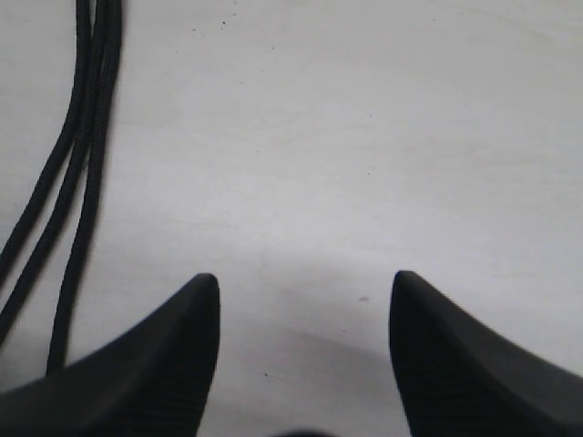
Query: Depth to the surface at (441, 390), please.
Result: 0.084 m.
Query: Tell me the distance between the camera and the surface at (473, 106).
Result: 0.224 m.
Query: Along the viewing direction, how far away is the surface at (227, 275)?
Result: 0.215 m.
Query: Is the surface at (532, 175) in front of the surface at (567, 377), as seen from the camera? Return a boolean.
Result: False
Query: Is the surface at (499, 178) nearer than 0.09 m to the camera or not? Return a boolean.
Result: False
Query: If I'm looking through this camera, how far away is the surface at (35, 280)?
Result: 0.219 m.
